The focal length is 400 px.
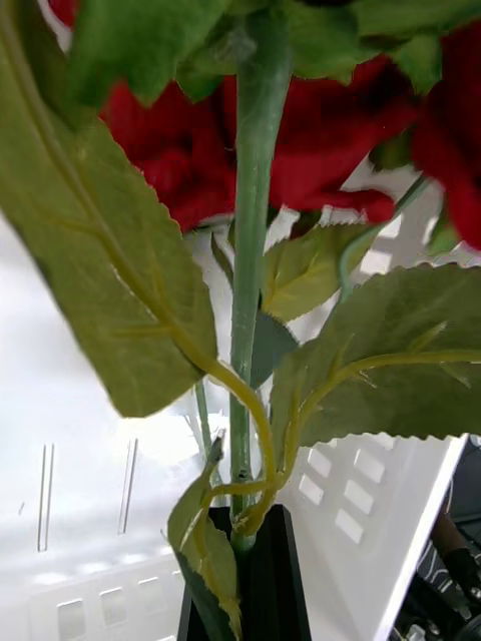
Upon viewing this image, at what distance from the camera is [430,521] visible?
0.785 feet

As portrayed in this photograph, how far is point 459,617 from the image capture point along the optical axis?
49.5 cm

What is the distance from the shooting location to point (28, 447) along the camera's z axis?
214mm

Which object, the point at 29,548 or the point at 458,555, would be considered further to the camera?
the point at 458,555

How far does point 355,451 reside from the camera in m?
0.271

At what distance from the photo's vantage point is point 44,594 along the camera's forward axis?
245mm

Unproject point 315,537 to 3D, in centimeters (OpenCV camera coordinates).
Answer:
(6.1, 16.5, 29.8)

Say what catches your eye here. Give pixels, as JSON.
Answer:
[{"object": "red flower", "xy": [190, 150]}]

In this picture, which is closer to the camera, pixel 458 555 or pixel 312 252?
pixel 312 252

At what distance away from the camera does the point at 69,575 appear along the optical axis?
0.827 ft

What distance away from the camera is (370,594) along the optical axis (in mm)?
256

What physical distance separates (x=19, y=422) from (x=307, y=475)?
20.9cm

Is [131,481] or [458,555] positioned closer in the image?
[131,481]

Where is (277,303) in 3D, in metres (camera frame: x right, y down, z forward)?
(0.018, -0.008, 0.169)

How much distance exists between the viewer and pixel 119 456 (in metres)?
0.240

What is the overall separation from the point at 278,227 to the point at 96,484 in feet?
0.628

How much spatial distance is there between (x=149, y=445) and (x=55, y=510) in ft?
0.215

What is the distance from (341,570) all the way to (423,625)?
1.093 feet
